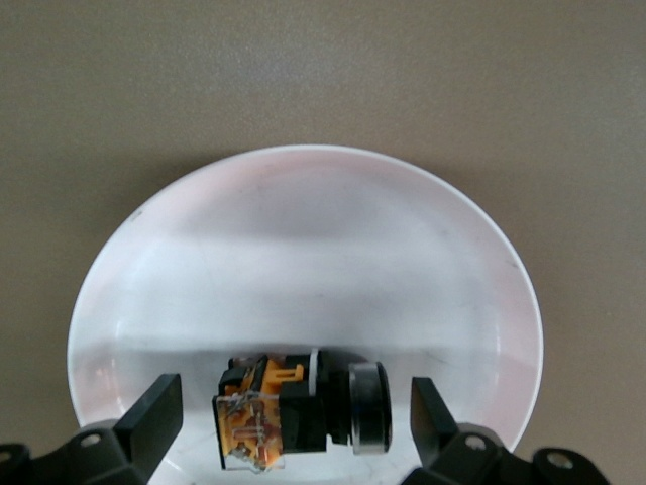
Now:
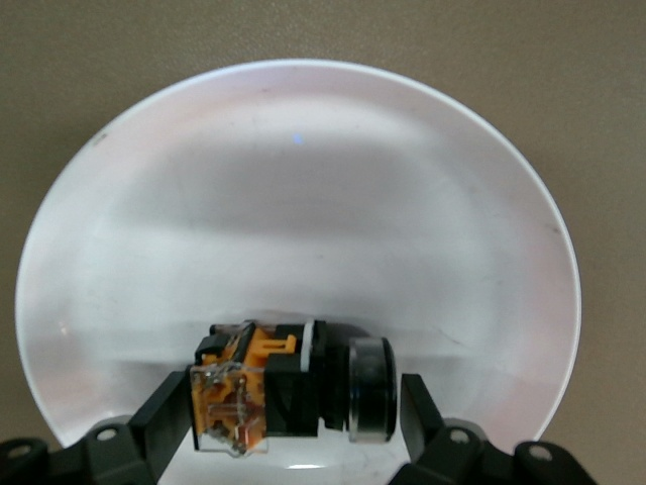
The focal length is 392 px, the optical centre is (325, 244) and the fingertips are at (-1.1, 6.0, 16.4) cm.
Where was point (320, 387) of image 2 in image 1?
[326, 408]
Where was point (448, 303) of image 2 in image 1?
[432, 328]
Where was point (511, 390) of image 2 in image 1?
[493, 399]
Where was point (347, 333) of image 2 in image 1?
[347, 360]
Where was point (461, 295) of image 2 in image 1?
[442, 320]
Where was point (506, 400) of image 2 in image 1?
[490, 408]
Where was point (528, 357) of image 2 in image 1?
[504, 370]
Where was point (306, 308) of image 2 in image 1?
[310, 339]
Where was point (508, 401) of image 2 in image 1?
[491, 408]
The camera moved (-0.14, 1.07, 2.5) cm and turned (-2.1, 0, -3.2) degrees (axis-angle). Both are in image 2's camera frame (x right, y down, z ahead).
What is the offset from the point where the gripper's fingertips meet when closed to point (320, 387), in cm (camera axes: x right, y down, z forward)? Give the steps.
Match in image 1: (326, 408)
Lens distortion: small
Corrected for the turn = (326, 408) rotated by (2.1, 0, 3.2) degrees = (317, 391)
Disparity in y = 391 − 387 = 4 px, too small to triangulate
Estimated depth ≈ 12.7 cm
Right of the camera = (x − centre x) × depth ÷ focal length = (320 − 325) × 12.7 ÷ 392 = -0.2 cm
Down from the camera = (y − centre y) × depth ÷ focal length = (387 − 244) × 12.7 ÷ 392 = 4.6 cm
Offset = (right, down, depth) − fingertips = (-0.2, 4.6, 12.7) − (-1.1, 6.0, 16.4) = (0.9, -1.4, -3.7) cm
If I closed now, would that point be between the fingertips? maybe
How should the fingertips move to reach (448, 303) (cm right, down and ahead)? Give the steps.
Match in image 1: (432, 328)
Lens distortion: small
Corrected for the turn = (432, 328) rotated by (2.1, 0, 3.2) degrees = (427, 319)
Disparity in x = 427 − 448 = -21 px
Pixels from centre = 427 − 325 = 102 px
Depth = (focal length × move right − pixels from centre × move ahead) ÷ disparity = (392 × (-0.14) − 102 × 2.5) ÷ (-21) = (-54.88 − 255) ÷ (-21) = -309.88 ÷ (-21) = 14.8 cm
Right of the camera = (x − centre x) × depth ÷ focal length = (448 − 325) × 14.8 ÷ 392 = 4.6 cm
Down from the camera = (y − centre y) × depth ÷ focal length = (303 − 244) × 14.8 ÷ 392 = 2.2 cm
Offset = (right, down, depth) − fingertips = (4.6, 2.2, 14.8) − (-1.1, 6.0, 16.4) = (5.7, -3.8, -1.6) cm
If I closed now, would that point be between the fingertips? no
